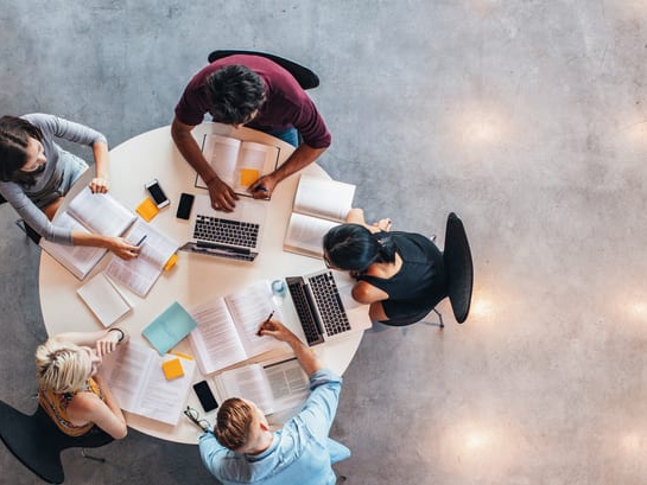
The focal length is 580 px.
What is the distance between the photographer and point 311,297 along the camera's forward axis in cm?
241

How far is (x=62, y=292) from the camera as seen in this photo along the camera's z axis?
242 cm

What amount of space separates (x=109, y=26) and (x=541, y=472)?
11.6 feet

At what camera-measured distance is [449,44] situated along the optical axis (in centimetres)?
343

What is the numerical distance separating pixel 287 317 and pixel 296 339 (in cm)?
11

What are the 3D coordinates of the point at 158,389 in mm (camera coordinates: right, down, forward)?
(-668, 597, 2378)

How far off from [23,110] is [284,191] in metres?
1.87

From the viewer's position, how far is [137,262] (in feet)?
8.04

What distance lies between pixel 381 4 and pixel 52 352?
258cm

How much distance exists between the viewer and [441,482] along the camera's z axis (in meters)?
3.25

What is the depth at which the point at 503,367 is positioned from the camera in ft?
10.8

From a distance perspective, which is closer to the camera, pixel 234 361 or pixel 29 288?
pixel 234 361

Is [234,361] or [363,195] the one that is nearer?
[234,361]

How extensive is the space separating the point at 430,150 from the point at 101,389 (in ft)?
7.08

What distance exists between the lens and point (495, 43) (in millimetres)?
3433

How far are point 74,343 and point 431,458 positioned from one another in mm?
2025

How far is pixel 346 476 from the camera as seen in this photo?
10.6 ft

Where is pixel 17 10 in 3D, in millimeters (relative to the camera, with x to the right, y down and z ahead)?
(-1762, -1339, 3392)

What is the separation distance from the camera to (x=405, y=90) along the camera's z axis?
341cm

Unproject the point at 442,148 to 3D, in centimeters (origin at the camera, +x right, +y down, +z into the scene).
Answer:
(70, -55, 340)

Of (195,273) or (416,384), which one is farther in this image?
(416,384)
